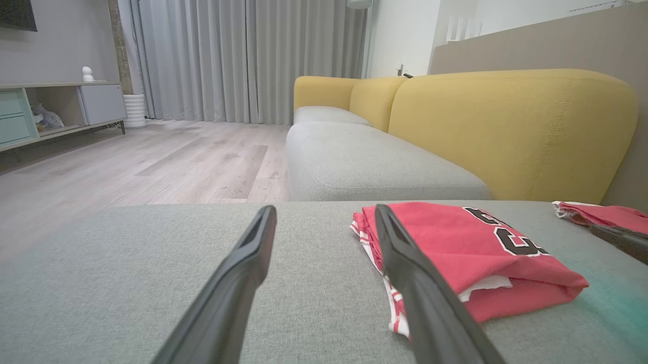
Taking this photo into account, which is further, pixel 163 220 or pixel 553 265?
pixel 163 220

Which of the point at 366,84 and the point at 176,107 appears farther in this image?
the point at 176,107

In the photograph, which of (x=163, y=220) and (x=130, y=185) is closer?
(x=163, y=220)

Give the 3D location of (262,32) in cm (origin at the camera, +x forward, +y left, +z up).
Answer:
(315.5, 78.8, 208.0)

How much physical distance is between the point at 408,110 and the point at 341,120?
1.916 ft

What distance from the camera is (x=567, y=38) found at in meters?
0.822

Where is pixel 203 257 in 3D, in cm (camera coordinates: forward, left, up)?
(28.2, 13.9, -7.4)

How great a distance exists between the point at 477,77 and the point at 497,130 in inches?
11.46

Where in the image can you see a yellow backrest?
(506, 126)

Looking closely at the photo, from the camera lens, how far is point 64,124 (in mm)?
1931

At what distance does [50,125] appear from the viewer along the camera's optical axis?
1769 millimetres

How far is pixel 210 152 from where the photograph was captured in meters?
2.032

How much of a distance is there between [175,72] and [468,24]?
3.390 m

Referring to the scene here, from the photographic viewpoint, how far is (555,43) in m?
0.866

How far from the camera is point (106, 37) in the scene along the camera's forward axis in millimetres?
2486

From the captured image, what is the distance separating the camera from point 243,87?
11.098 feet

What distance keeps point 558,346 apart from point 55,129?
2844 mm

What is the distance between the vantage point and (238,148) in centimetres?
221.1
